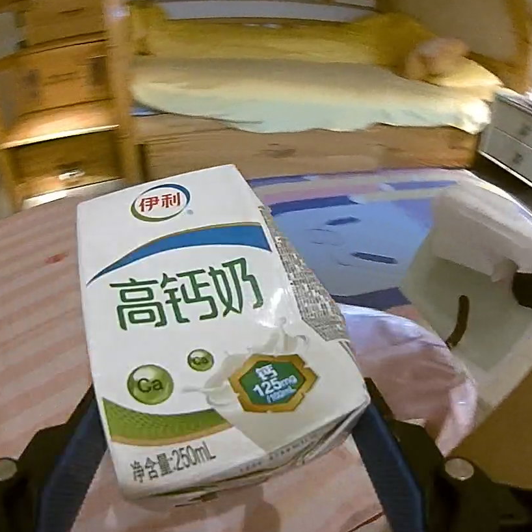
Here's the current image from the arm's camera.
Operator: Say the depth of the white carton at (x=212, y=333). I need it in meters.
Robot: 0.102 m
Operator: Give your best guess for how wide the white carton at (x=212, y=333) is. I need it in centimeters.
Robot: 6.9 cm
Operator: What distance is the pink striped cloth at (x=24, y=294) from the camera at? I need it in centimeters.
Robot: 32.2 cm
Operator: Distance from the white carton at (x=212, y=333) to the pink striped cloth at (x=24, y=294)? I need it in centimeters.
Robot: 28.3 cm
